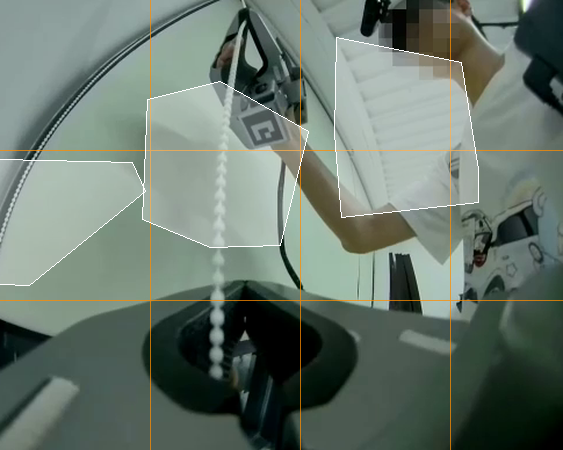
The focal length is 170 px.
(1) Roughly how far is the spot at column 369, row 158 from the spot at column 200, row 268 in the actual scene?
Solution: approx 1962 mm
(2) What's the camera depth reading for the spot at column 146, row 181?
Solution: 189 mm from the camera.
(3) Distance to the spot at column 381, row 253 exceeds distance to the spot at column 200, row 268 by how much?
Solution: Looks like 2363 mm.
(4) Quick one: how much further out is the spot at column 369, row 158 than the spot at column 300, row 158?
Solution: About 1447 mm.
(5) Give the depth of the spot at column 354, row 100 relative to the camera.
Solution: About 1151 mm from the camera.
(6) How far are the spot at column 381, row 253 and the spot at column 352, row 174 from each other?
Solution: Close to 1597 mm.
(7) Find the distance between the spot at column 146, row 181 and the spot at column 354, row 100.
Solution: Approximately 1531 mm.
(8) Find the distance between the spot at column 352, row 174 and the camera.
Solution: It's roughly 1619 mm from the lens.
